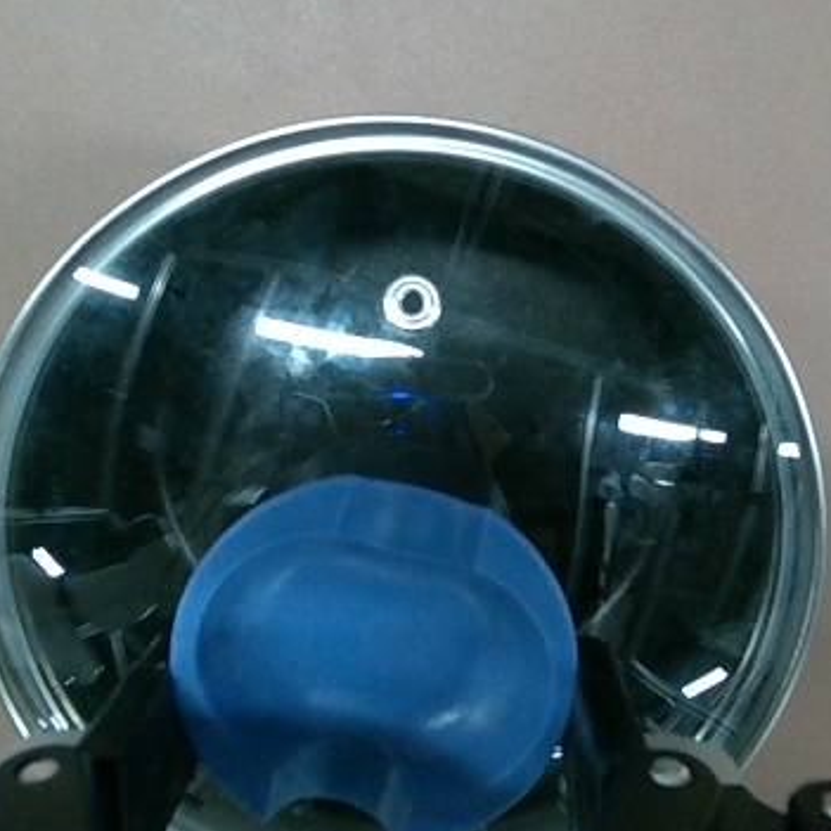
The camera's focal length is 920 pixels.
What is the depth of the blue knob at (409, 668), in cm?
13.4
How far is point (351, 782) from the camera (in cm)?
12.8
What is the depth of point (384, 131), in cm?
17.2
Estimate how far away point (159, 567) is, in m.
0.189
